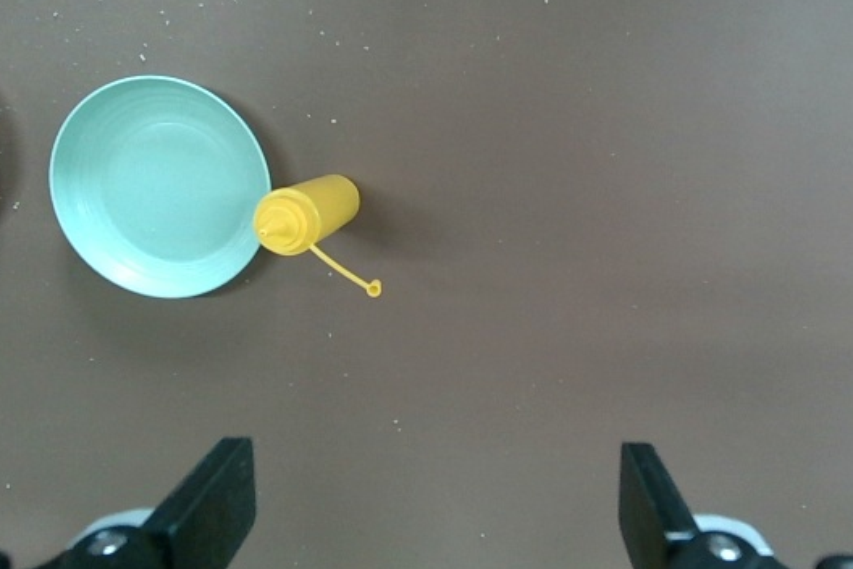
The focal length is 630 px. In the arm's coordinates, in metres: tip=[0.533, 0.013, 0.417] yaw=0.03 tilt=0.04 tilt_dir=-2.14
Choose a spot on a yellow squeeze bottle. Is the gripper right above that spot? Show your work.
Yellow squeeze bottle: pixel (309, 215)
Spot straight below the gripper: (477, 226)
Gap right in the picture: about -0.113 m
Gap up in the picture: about 0.029 m
Picture right, in the arm's axes = (cos(yaw), sin(yaw)) = (cos(0.03), sin(0.03)) = (1.000, 0.030)
Picture up, in the arm's axes = (-sin(yaw), cos(yaw)) = (-0.030, 1.000)
Move = gap right * picture right + gap up * picture up = -0.113 * (1.000, 0.030) + 0.029 * (-0.030, 1.000) = (-0.114, 0.026) m
Target = tip + move = (0.533, 0.013) + (-0.114, 0.026) = (0.419, 0.039) m
Distance to move = sqrt((-0.114)^2 + 0.026^2) = 0.117 m
Lined up (within 0.02 m)? 0.117 >= 0.02, so no
